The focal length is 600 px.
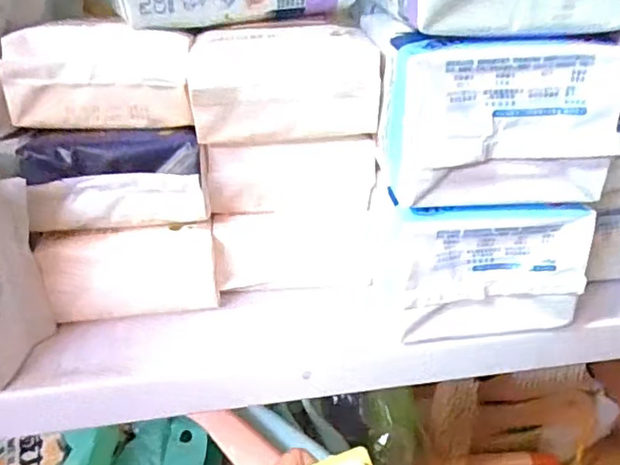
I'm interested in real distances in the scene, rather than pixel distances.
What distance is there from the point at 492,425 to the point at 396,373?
0.292 metres

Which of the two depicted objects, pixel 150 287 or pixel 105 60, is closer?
pixel 105 60

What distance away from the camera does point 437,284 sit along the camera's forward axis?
0.296 metres

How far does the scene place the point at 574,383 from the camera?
57.8 cm

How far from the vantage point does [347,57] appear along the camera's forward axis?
0.288 m

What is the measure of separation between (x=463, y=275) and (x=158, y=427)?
10.24 inches

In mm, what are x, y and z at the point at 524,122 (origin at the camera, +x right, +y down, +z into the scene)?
(95, -49, 264)

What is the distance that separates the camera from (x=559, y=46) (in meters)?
0.252

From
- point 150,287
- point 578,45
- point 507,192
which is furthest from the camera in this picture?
point 150,287

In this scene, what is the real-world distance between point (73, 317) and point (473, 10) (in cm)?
24.7

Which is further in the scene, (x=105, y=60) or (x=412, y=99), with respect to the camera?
(x=105, y=60)

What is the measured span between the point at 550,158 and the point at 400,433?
273 millimetres

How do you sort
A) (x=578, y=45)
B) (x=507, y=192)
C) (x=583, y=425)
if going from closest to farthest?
1. (x=578, y=45)
2. (x=507, y=192)
3. (x=583, y=425)

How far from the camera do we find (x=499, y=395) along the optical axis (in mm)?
570

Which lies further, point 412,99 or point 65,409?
point 65,409

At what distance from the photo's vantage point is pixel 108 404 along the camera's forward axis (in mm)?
291

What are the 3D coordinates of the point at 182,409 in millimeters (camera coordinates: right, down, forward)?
(-64, 89, 299)

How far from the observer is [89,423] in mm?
289

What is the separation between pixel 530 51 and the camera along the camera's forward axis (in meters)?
0.252

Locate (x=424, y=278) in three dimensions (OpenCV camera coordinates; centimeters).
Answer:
(5.6, 2.2, 29.1)

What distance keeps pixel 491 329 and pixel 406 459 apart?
0.172 metres

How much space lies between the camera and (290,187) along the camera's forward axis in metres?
0.330

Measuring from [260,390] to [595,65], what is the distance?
217mm
